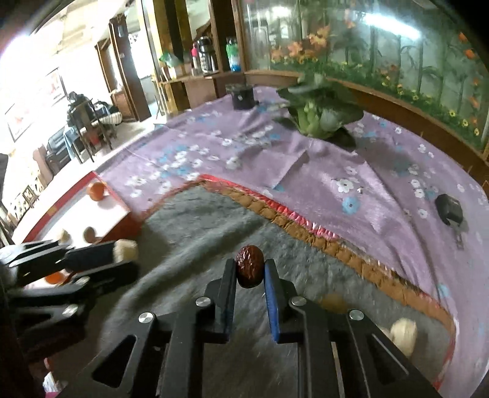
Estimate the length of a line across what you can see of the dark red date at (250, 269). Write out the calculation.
True size ≈ 2.8 cm
Edge pixels: (249, 245), (251, 288)
Size in pixels = √((251 - 249)² + (288 - 245)²) = 43 px
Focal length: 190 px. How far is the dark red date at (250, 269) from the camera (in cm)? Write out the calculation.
Distance = focal length × true size / size in pixels = 190 × 2.8 / 43 = 12.4 cm
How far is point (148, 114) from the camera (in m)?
3.020
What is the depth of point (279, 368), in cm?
10.8
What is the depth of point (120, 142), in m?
2.444
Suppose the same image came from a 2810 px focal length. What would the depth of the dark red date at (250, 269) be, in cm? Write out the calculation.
Distance = focal length × true size / size in pixels = 2810 × 2.8 / 43 = 183.0 cm
